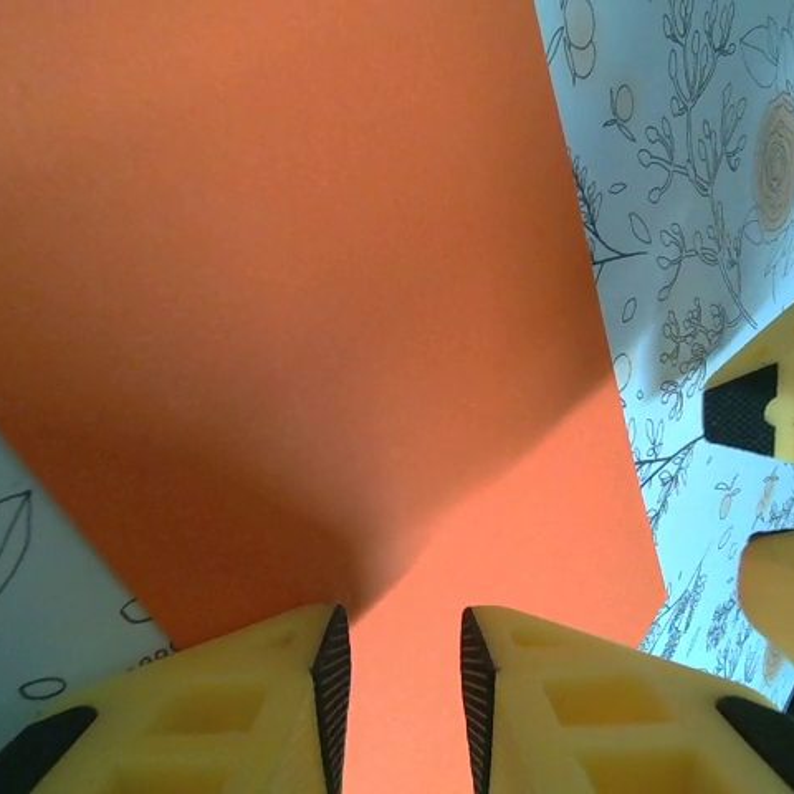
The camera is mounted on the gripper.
Query: what sideways move puts the gripper in line with the big drawn rose at (778, 157)? Answer in a sentence.
Result: Laterally, the big drawn rose at (778, 157) lies away from the gripper tips by 4.3 in right.
Query: Is the big drawn rose at (778, 157) beyond where the jaws end up after a 3 in advance along their pointing direction? Answer yes or no.
Result: Yes.
Query: Describe the move, relative to the hand, that would put the fingertips at the orange paper at (245, 260). Answer in a sentence.
Result: To land the fingertips on the orange paper at (245, 260), translate the gripper 0.8 in left, 2.1 in up and 0.2 in forward.
